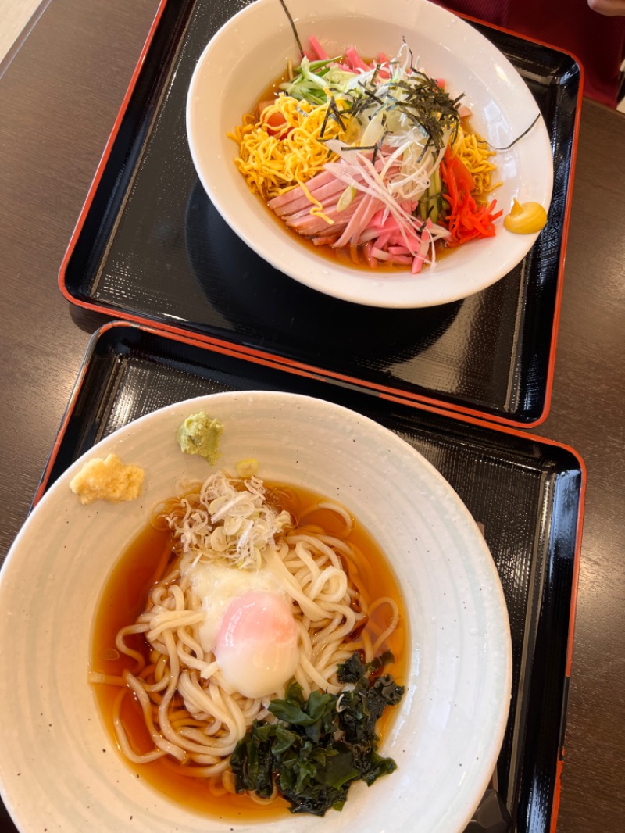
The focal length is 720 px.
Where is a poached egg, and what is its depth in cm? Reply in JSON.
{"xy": [246, 627], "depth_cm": 32.7}
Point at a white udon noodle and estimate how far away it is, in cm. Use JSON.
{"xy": [177, 617], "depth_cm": 33.4}
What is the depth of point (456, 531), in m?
0.313
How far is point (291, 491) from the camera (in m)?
0.351
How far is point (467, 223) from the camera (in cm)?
41.6
